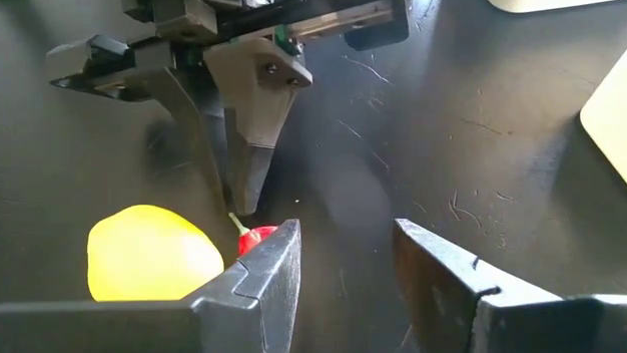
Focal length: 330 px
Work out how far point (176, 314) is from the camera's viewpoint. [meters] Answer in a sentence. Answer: Looking through the camera, point (176, 314) is about 0.035 meters away.
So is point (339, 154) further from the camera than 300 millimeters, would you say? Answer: no
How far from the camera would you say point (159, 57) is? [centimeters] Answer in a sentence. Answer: The depth of point (159, 57) is 15.0 centimeters.
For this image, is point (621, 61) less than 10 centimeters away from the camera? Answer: no
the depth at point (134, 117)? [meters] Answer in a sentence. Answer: Along the camera's viewing axis, point (134, 117) is 0.230 meters out.
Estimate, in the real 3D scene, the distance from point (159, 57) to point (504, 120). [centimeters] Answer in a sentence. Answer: The estimated distance from point (504, 120) to point (159, 57) is 22.2 centimeters.
